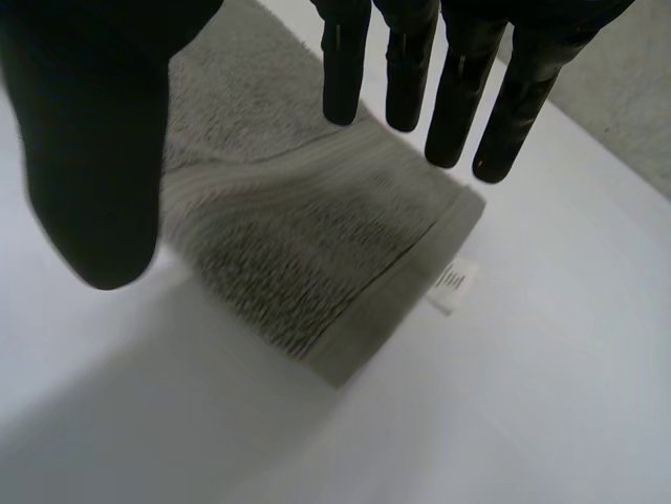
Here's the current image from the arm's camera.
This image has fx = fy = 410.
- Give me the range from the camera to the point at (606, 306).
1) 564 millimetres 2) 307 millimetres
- 2) 307 millimetres
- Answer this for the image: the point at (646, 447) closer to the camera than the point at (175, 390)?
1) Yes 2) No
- 2) No
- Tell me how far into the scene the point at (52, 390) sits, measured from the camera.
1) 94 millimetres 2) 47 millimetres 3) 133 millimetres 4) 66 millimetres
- 3) 133 millimetres
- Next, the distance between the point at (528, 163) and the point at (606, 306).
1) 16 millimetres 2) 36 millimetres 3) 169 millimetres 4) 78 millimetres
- 3) 169 millimetres
